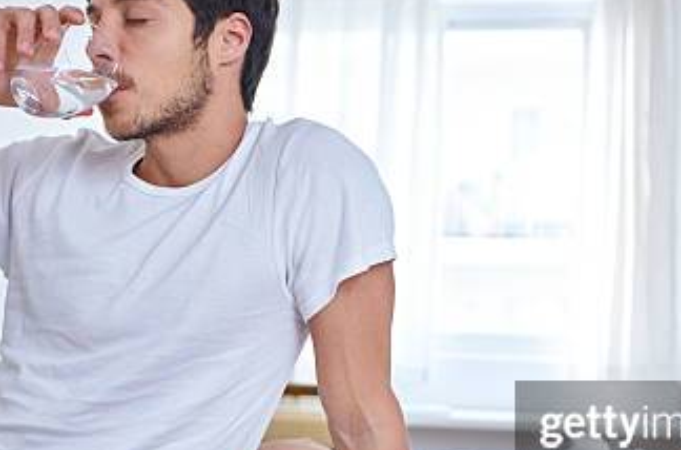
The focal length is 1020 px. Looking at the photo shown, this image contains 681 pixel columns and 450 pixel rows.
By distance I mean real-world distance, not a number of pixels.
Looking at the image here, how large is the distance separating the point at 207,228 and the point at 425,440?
2324 mm

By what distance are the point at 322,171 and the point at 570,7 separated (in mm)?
2564

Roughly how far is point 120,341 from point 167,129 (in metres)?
0.26

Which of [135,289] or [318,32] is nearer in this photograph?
[135,289]

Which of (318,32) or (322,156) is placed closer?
(322,156)

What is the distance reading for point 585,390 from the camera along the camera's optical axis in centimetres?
328

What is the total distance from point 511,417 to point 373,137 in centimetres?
105

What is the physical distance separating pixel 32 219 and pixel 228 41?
1.07 ft

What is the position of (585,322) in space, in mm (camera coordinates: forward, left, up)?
(3323, -811, -323)

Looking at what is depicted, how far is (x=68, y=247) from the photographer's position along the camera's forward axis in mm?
1216

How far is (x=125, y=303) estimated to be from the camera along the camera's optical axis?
46.0 inches

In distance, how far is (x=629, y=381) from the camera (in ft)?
10.6

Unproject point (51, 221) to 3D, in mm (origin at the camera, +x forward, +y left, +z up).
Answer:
(1240, 343, 3)

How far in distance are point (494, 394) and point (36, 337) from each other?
2.51 metres

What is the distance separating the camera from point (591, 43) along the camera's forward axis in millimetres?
3436

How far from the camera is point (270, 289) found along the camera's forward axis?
3.85 feet

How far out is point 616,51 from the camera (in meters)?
3.37

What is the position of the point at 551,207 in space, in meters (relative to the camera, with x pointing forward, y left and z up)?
(3.59, -0.75, 0.06)

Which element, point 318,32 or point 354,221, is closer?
point 354,221

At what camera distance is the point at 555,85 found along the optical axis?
3640mm

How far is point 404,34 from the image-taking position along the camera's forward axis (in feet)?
11.4
